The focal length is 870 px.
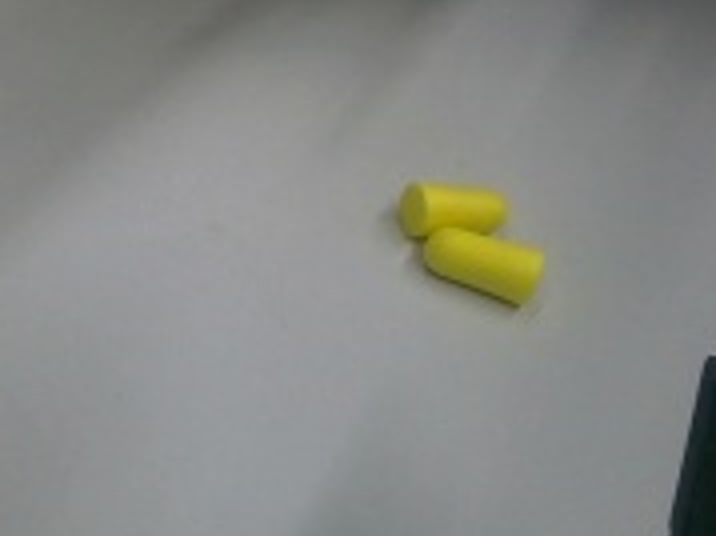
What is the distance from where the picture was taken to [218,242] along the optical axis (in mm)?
196

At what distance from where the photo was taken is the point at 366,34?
269 millimetres

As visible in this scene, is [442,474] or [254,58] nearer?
[442,474]

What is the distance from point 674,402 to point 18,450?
138 millimetres

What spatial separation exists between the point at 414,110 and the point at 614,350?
85 mm

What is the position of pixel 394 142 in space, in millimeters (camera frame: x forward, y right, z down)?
(237, 8, -33)

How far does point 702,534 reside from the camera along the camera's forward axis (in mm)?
91

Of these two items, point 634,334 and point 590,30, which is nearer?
point 634,334

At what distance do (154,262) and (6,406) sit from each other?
4.8cm

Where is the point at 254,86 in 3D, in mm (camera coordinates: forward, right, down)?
(238, -29, -49)

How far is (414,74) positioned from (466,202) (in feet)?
0.215

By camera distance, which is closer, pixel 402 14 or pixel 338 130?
pixel 338 130

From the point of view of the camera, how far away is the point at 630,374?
20.4cm

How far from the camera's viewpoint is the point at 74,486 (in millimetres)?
147

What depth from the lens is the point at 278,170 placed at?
0.218 meters

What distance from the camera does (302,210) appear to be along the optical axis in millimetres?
210

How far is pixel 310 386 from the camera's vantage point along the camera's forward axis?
177 mm
